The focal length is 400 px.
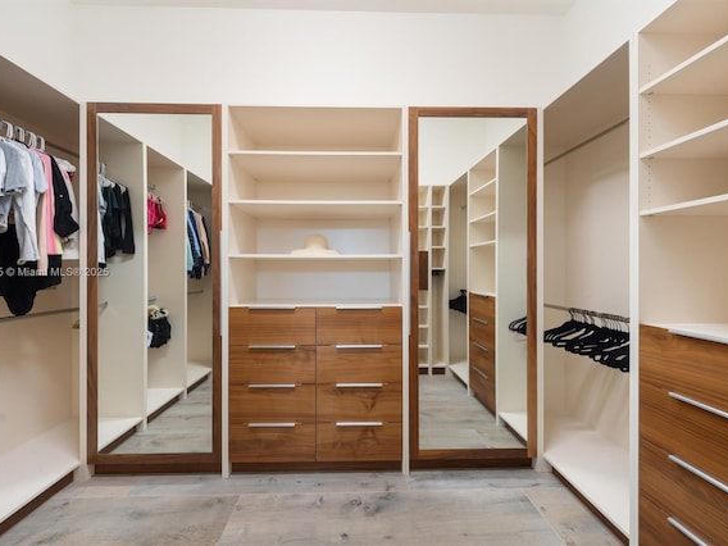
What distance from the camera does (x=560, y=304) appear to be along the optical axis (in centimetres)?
292

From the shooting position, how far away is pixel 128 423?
7.47 feet

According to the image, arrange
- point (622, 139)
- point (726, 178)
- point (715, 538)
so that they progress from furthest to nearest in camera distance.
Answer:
1. point (622, 139)
2. point (726, 178)
3. point (715, 538)

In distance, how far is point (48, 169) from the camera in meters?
1.90

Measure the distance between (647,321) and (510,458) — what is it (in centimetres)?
122

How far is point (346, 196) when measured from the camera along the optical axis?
265 centimetres

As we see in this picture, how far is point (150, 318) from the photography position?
2.31 meters

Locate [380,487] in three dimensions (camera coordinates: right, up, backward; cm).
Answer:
(8, -114, -215)

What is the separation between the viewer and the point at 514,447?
7.77 ft

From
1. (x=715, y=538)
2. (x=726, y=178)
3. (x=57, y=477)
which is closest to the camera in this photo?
(x=715, y=538)

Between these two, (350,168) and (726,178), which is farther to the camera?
(350,168)

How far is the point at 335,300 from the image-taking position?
2.60 metres

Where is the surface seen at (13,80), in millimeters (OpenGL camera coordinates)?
(-1648, 906, -1859)

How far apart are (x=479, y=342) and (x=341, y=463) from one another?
106cm

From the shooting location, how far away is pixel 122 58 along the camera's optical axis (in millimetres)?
2422

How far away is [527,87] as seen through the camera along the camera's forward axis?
256 centimetres

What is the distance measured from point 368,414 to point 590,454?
1.28m

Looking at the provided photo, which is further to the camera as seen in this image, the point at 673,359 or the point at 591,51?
the point at 591,51

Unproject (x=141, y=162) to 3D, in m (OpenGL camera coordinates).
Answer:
(-1.27, 0.63, -2.27)

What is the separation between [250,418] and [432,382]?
105 cm

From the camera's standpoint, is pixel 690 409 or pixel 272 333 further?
pixel 272 333

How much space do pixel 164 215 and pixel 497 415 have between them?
2269mm

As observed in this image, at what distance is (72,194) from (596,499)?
2.98m
